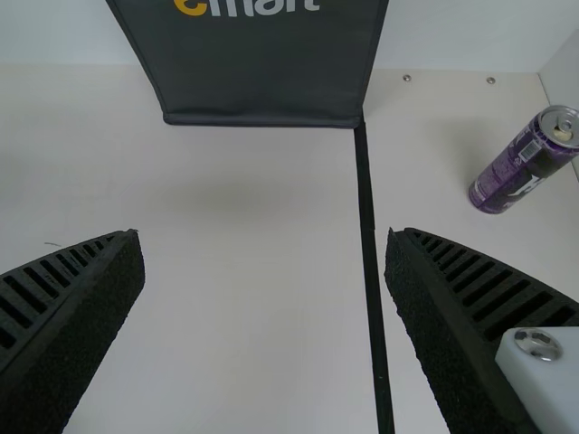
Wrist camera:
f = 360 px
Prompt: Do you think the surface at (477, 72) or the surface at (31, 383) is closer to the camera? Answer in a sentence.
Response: Of the surface at (477, 72) and the surface at (31, 383), the one in front from the camera's view is the surface at (31, 383).

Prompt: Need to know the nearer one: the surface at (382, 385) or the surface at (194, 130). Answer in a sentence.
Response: From the camera's viewpoint, the closer of the surface at (382, 385) and the surface at (194, 130) is the surface at (382, 385).

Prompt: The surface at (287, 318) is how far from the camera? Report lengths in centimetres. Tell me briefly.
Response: From the lens, the surface at (287, 318) is about 42.0cm away.

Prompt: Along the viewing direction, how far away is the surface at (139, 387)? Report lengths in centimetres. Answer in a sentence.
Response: The distance from the camera to the surface at (139, 387) is 38.6cm.

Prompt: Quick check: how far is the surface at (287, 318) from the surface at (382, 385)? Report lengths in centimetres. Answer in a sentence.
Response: The surface at (287, 318) and the surface at (382, 385) sit about 12.8cm from each other.

